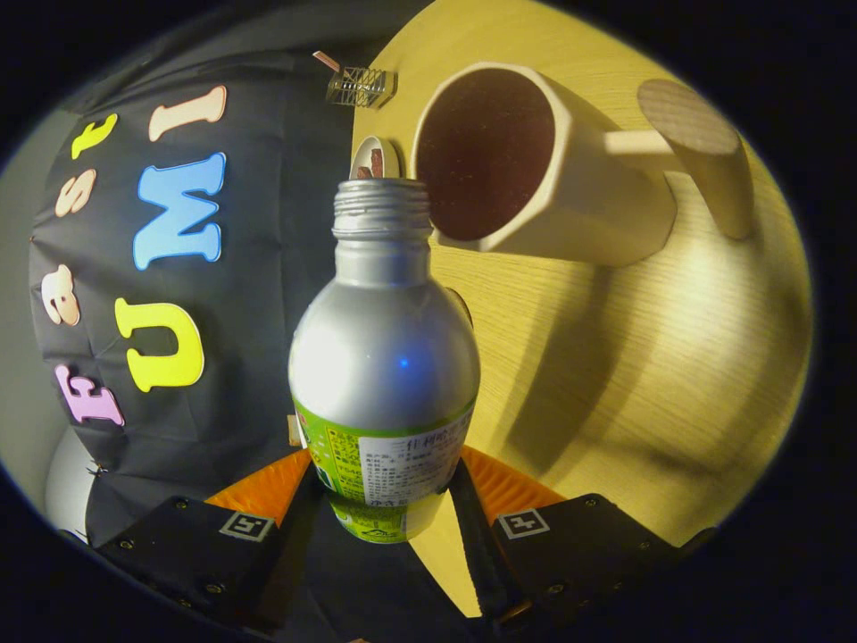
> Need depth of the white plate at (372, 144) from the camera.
395 millimeters
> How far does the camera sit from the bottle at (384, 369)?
74 millimeters
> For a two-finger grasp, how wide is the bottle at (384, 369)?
55 millimeters
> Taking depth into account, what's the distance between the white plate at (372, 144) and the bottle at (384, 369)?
495 millimeters
